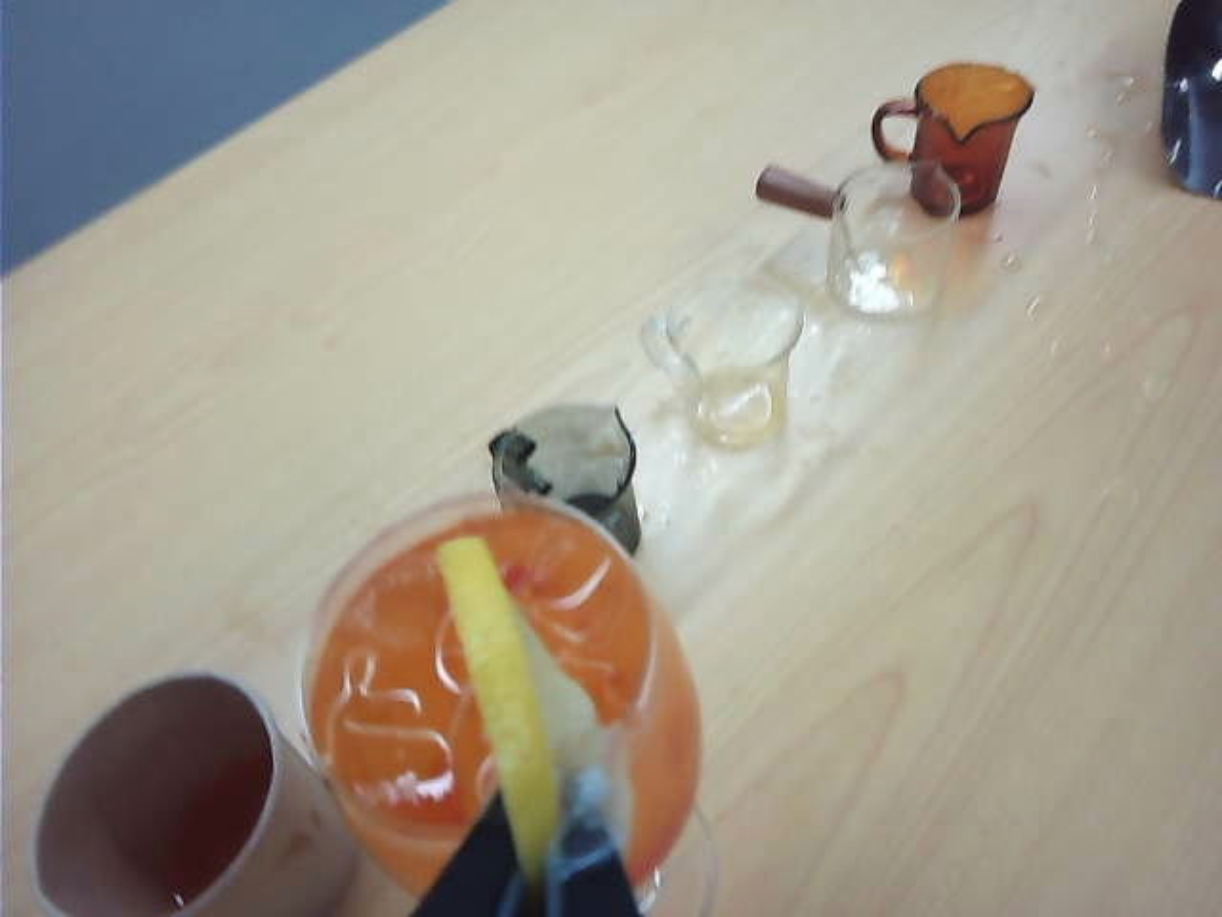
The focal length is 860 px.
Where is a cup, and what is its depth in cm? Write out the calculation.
Location: (965, 106)
Edges: (885, 103), (1009, 150)
Apparent size = √((1009 − 885)² + (150 − 103)²) = 133 px
Real size ≈ 7.2 cm
Depth = focal length × real size ÷ apparent size = 860 × 7.2 ÷ 133 = 46.6 cm
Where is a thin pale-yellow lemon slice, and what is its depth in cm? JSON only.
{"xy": [482, 606], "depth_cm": 10.1}
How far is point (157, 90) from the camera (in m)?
0.58
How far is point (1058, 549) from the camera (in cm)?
37.0
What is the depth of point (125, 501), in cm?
44.3
